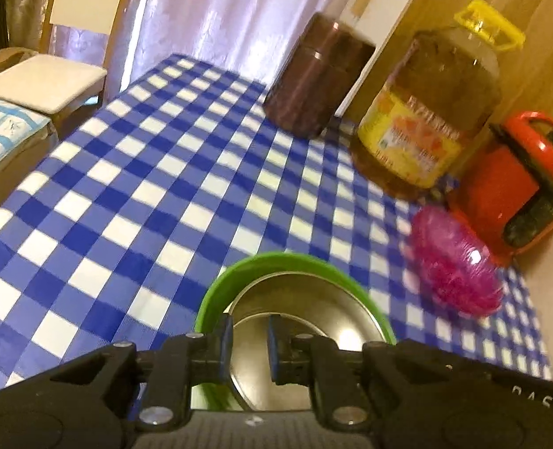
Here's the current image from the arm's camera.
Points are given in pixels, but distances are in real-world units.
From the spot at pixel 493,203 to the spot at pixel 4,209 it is 0.690 m.
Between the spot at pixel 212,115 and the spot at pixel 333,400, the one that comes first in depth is the spot at pixel 333,400.
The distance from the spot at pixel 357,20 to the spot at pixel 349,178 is 0.595 m.
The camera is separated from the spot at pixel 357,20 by 0.784 m.
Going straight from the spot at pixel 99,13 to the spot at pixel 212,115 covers 0.987 m.
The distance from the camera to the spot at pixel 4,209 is 0.219 m.
